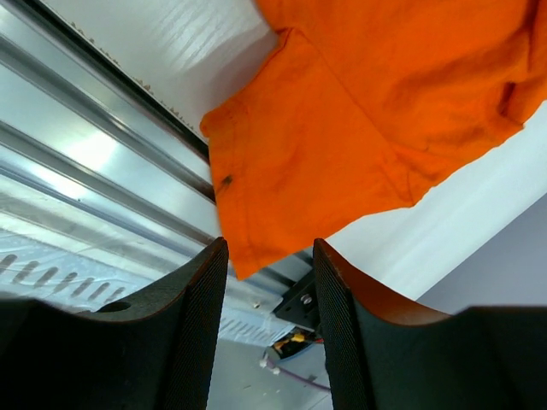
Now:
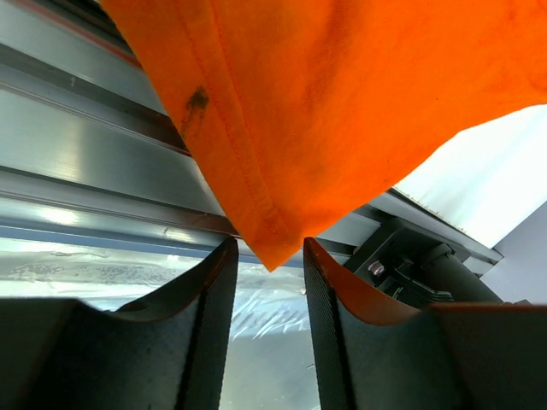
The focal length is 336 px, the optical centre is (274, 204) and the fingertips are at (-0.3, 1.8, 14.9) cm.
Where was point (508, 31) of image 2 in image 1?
[384, 168]
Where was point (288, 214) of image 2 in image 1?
[256, 245]
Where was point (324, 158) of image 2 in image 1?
[281, 217]
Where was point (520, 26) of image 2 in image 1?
[390, 166]
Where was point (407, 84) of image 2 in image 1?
[330, 186]
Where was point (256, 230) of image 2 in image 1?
[236, 251]
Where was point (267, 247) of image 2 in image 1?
[240, 263]
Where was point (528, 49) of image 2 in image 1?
[396, 178]
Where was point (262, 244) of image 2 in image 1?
[238, 261]
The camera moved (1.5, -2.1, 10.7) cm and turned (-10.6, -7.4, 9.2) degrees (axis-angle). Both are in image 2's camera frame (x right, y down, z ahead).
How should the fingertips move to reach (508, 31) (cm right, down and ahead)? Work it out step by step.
Match in image 1: (384, 168)
Lens distortion: small
Corrected for the turn = (384, 168) rotated by (10.6, 7.4, -9.2) degrees = (427, 77)
Disparity in x = 427 - 508 = -81 px
Pixels from centre = 427 - 274 = 153 px
Depth = (focal length * move right - pixels from centre * move ahead) / disparity = (336 * 1.5 - 153 * 10.7) / (-81) = (504 - 1637.1) / (-81) = -1133.1 / (-81) = 14.0 cm
Right of the camera ≈ 9.8 cm
Down from the camera ≈ -7.3 cm
From the fingertips = (right, down, depth) - fingertips = (9.8, -7.3, 14.0) - (-0.3, 1.8, 14.9) = (10.1, -9.1, -0.9) cm
If I closed now, would that point be between the fingertips? no
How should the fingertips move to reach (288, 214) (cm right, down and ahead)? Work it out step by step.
Match in image 1: (256, 245)
Lens distortion: small
Corrected for the turn = (256, 245) rotated by (10.6, 7.4, -9.2) degrees = (301, 182)
Disparity in y = 182 - 214 = -32 px
Pixels from centre = 182 - 204 = -22 px
Depth = (focal length * move down - pixels from centre * move ahead) / disparity = (336 * (-2.1) - (-22) * 10.7) / (-32) = (-705.6 - (-235.4)) / (-32) = -470.2 / (-32) = 14.7 cm
Right of the camera = (x - centre x) * depth / focal length = (288 - 274) * 14.7 / 336 = 0.6 cm
Down from the camera = (y - centre y) * depth / focal length = (214 - 204) * 14.7 / 336 = 0.4 cm
From the fingertips = (right, down, depth) - fingertips = (0.6, 0.4, 14.7) - (-0.3, 1.8, 14.9) = (0.9, -1.4, -0.2) cm
If I closed now, would that point be between the fingertips? maybe
